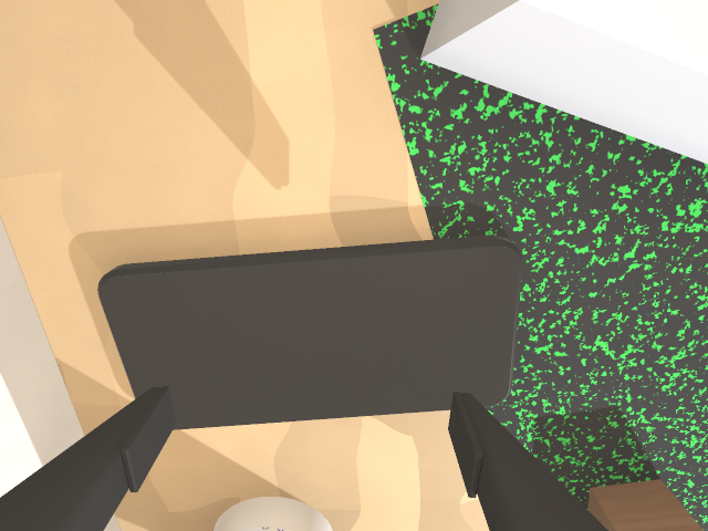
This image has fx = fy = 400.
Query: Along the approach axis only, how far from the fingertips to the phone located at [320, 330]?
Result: 0.032 metres.
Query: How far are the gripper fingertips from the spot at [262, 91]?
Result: 0.099 metres.
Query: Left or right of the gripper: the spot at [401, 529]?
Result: Right.
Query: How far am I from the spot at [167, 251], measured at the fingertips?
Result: 0.077 metres.
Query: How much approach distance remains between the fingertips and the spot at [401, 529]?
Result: 0.044 metres.
